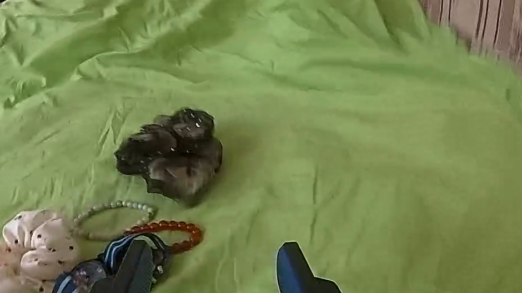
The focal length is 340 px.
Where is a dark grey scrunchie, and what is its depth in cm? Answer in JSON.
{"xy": [175, 156], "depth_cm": 29.0}
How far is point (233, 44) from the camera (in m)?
0.493
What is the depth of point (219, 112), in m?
0.398
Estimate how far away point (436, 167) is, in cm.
26.2
